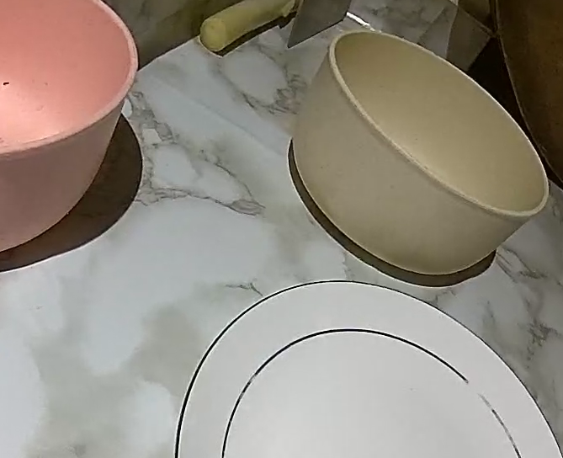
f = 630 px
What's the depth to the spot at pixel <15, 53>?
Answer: From where the picture was taken, the spot at pixel <15, 53> is about 22.6 cm away.
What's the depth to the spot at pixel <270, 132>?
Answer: From where the picture was taken, the spot at pixel <270, 132> is about 30.3 cm away.
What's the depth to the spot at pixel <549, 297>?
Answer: From where the picture was taken, the spot at pixel <549, 297> is about 32.4 cm away.
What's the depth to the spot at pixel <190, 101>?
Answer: From where the picture was taken, the spot at pixel <190, 101> is about 29.3 cm away.
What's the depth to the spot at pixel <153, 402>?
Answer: From where the picture was taken, the spot at pixel <153, 402> is about 18.4 cm away.
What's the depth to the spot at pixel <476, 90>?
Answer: From where the picture was taken, the spot at pixel <476, 90> is about 30.7 cm away.
